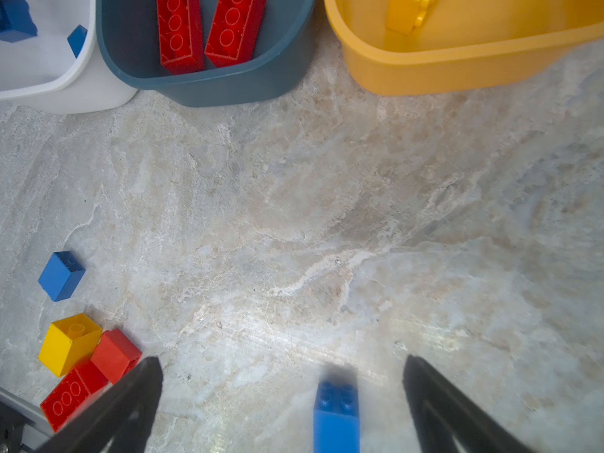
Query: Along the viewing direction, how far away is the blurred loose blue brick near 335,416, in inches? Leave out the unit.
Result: 7.0
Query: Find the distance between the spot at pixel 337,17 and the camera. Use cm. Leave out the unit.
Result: 14.3
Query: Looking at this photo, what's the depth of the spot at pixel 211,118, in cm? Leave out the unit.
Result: 23.1
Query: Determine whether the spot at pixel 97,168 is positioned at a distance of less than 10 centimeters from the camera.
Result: Nope
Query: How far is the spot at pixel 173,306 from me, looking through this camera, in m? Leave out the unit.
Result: 0.237
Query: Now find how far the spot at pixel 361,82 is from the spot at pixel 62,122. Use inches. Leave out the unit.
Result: 12.6
